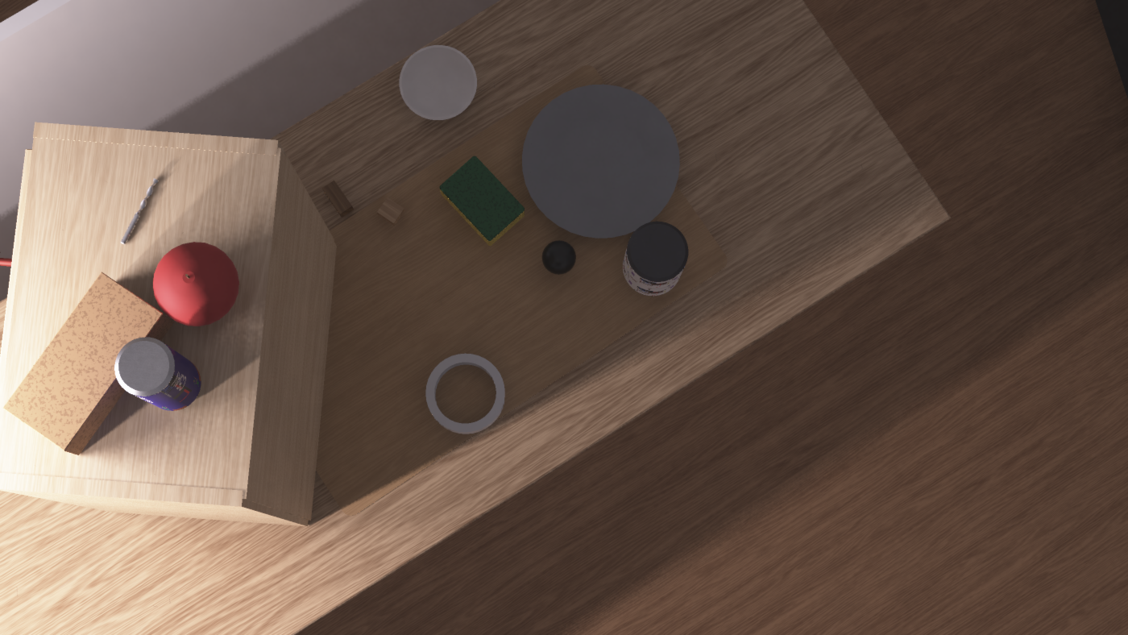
**How far away does the bowl at pixel (437, 82) sit from the point where this was shot? Roughly is fine.**
2.3 meters

**How far away does the box at pixel (84, 365) sit from the point where this was shot? Roughly is fine.**
1.6 meters

**How far away does the can at pixel (157, 374) sit from the point where this was shot? Roughly is fine.**
1.6 meters

**How far away does the ball at pixel (558, 257) sit from the point where this was shot? Roughly is fine.**
2.2 meters

